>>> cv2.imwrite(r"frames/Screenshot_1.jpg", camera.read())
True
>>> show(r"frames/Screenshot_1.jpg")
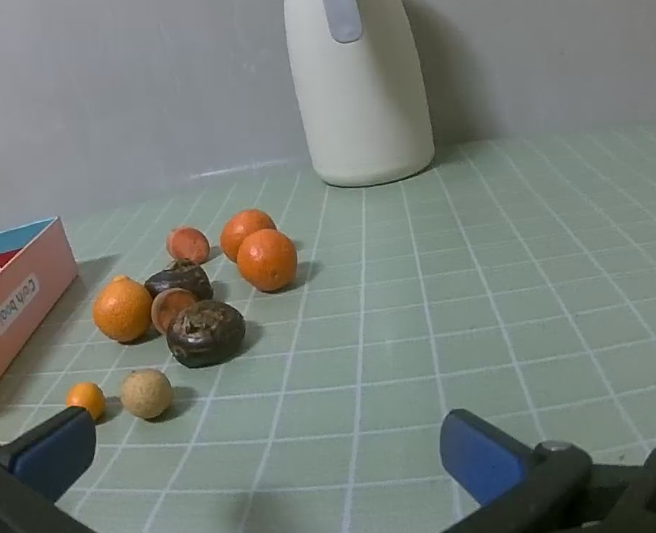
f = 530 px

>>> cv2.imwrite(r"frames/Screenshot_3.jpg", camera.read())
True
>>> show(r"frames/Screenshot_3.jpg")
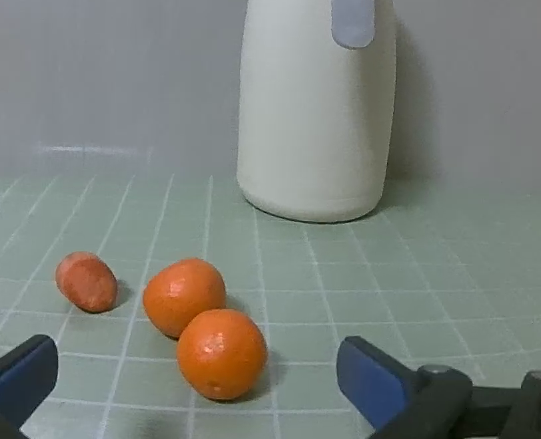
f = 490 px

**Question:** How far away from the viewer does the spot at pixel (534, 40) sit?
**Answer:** about 46.9 cm

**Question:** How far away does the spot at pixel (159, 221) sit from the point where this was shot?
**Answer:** about 38.1 cm

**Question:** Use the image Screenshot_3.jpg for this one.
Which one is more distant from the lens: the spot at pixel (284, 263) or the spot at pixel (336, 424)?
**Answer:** the spot at pixel (284, 263)

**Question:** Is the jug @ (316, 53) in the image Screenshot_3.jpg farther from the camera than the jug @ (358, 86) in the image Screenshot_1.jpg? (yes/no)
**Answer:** no

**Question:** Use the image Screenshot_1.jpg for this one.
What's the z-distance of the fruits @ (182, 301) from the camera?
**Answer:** about 30.4 cm

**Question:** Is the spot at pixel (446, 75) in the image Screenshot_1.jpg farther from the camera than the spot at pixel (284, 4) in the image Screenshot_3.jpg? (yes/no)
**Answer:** yes

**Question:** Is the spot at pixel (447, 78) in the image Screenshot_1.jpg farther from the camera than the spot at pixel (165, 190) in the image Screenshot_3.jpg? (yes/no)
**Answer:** yes

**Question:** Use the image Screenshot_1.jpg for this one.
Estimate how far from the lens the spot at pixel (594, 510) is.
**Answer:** about 7.9 cm

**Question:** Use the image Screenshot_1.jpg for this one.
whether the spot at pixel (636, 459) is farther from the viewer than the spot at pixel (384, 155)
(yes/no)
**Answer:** no

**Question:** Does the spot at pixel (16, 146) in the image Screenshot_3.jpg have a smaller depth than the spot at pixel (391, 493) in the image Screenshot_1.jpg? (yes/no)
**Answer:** no

